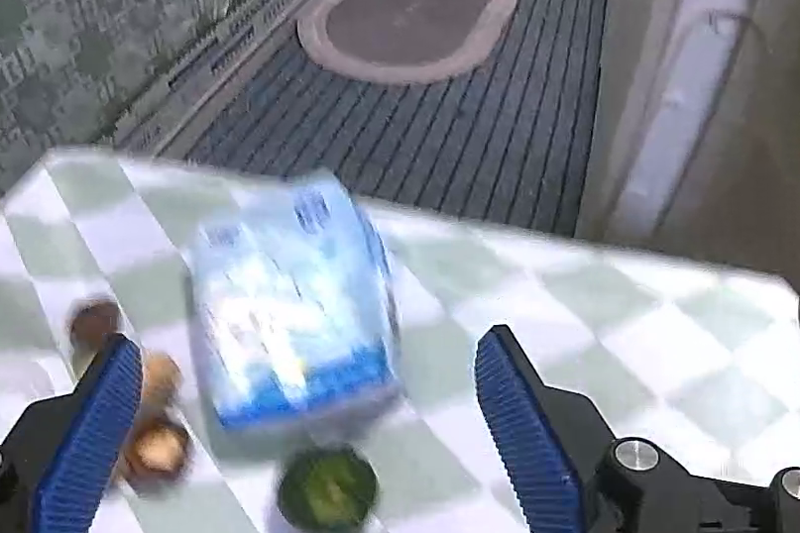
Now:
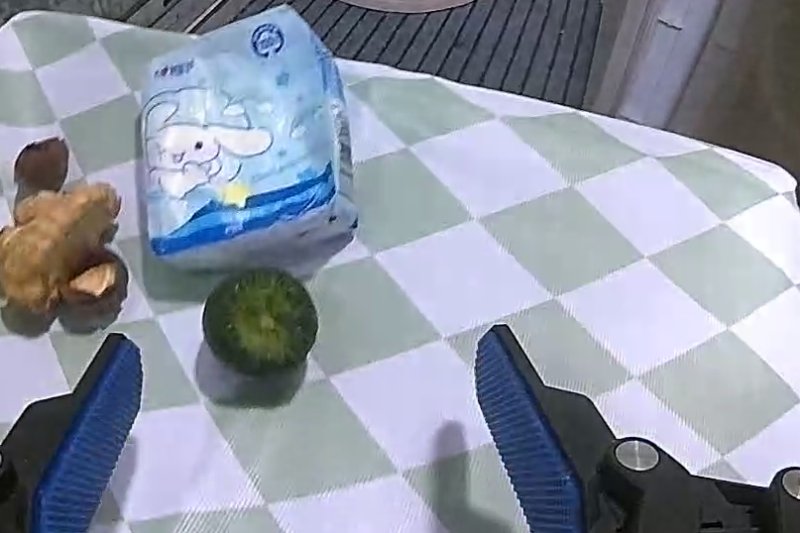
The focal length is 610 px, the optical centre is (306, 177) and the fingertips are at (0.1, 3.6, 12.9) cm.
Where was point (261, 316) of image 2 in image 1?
[330, 489]
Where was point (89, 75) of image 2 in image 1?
[132, 229]
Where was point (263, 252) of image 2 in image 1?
[322, 422]
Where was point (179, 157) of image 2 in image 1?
[235, 328]
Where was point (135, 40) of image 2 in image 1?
[175, 194]
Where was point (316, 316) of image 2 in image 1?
[376, 482]
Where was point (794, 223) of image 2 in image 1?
[796, 345]
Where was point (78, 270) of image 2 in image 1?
[142, 435]
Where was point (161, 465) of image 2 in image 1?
out of view
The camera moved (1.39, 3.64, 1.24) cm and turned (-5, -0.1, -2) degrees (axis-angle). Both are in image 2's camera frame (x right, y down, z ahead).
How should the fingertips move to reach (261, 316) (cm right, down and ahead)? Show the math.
In image 1: (330, 489)
Lens distortion: too large to triangulate
Depth by eye ≈ 13.6 cm
Right of the camera = (x - centre x) · depth / focal length = (261 - 306) · 13.6 / 610 = -1.0 cm
Down from the camera = (y - centre y) · depth / focal length = (316 - 177) · 13.6 / 610 = 3.1 cm
Offset = (right, down, depth) - fingertips = (-1.0, 3.1, 13.6) - (0.1, 3.6, 12.9) = (-1.1, -0.5, 0.7) cm
If I closed now, would that point be between the fingertips? maybe
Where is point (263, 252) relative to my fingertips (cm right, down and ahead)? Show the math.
In image 1: (322, 422)
Lens distortion: too large to triangulate
Depth by eye ≈ 16.0 cm
Right of the camera = (x - centre x) · depth / focal length = (263 - 306) · 16.0 / 610 = -1.1 cm
Down from the camera = (y - centre y) · depth / focal length = (252 - 177) · 16.0 / 610 = 2.0 cm
Offset = (right, down, depth) - fingertips = (-1.1, 2.0, 16.0) - (0.1, 3.6, 12.9) = (-1.2, -1.6, 3.1) cm
If I closed now, would that point be between the fingertips? no
